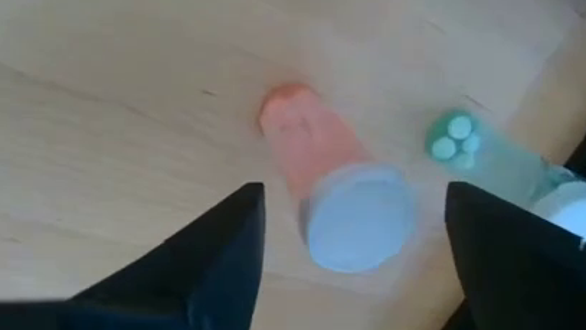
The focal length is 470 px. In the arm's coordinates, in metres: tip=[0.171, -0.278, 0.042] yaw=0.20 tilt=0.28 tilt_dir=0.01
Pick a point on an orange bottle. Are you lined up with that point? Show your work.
Orange bottle: at (331, 170)
Going straight down, the gripper lands at: (353, 209)
Offset right in the picture ≈ -0.006 m
Offset up in the picture ≈ 0.011 m
Picture right, in the arm's axes = (cos(yaw), sin(yaw)) = (cos(0.20), sin(0.20)) = (0.980, 0.199)
Picture up, in the arm's axes = (-sin(yaw), cos(yaw)) = (-0.199, 0.980)
Move = offset right · picture right + offset up · picture up = -0.006 · (0.980, 0.199) + 0.011 · (-0.199, 0.980) = (-0.008, 0.010) m
Target = tip + move = (0.171, -0.278) + (-0.008, 0.010) = (0.163, -0.268) m
Length of the move = √((-0.008)² + 0.010²) = 0.013 m
Lined up (within 0.02 m)? 0.013 < 0.02, so yes
